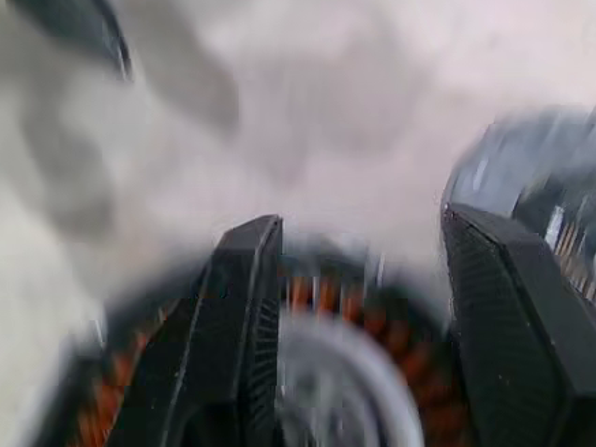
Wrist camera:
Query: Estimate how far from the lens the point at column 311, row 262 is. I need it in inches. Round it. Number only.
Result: 5
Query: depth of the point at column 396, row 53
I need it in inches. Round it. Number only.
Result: 8
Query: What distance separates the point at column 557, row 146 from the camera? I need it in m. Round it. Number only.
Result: 0.14
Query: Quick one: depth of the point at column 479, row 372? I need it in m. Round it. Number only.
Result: 0.08
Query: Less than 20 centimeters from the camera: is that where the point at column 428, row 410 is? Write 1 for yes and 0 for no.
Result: 1
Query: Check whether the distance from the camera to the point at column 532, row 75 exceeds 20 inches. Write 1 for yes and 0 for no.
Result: 0
